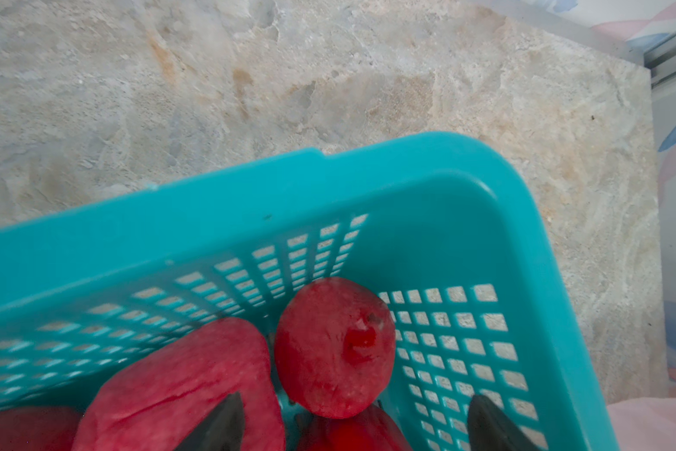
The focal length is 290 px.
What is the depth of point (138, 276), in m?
0.07
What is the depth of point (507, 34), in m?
0.25
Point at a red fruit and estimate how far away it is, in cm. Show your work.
Location: (335, 331)
Opposite edges: (276, 337), (394, 358)
Size in the image = sqrt((394 - 276)^2 + (358 - 337)^2) = 120 px
Real size: about 5.4 cm
Depth = focal length * real size / size in the image = 290 * 5.4 / 120 = 13.1 cm
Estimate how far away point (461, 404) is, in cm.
13.9
